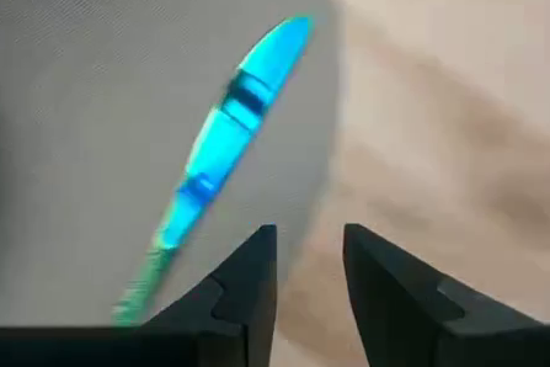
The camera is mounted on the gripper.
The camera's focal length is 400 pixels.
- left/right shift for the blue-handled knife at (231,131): 1 inch left
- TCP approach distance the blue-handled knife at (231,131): 3 inches
